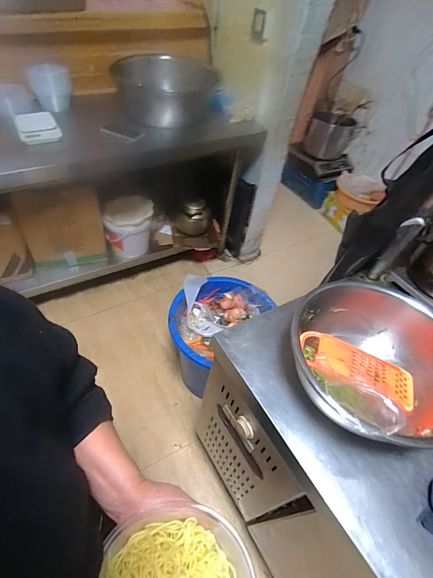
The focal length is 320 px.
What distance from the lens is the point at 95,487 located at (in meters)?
0.362

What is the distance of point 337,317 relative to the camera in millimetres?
756

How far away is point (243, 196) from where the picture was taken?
1818 millimetres

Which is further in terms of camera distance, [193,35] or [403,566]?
[193,35]

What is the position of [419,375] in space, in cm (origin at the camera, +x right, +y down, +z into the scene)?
(43.0, 18.6, 71.7)

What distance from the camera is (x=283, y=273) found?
2.155m

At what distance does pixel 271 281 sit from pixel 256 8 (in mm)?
1344

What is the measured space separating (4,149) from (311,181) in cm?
214.7

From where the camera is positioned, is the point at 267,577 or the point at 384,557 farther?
the point at 267,577

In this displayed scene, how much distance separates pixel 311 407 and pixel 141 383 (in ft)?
3.337

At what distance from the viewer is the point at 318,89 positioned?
245.3cm

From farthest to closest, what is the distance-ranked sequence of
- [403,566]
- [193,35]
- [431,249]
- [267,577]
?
[193,35]
[267,577]
[431,249]
[403,566]

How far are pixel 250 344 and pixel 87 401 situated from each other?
1.369ft

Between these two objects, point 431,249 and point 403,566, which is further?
point 431,249

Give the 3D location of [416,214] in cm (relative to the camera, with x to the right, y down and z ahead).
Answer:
(46.3, -17.2, 79.8)

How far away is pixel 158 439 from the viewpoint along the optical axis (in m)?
1.298

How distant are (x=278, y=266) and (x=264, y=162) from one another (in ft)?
2.419

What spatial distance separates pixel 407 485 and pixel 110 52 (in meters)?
1.836

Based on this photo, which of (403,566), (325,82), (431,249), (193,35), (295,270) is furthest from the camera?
(325,82)

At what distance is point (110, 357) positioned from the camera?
1538 millimetres

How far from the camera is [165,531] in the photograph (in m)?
0.373

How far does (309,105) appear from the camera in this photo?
2417 millimetres

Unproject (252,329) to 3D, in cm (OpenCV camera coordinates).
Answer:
(8.1, 9.5, 75.1)
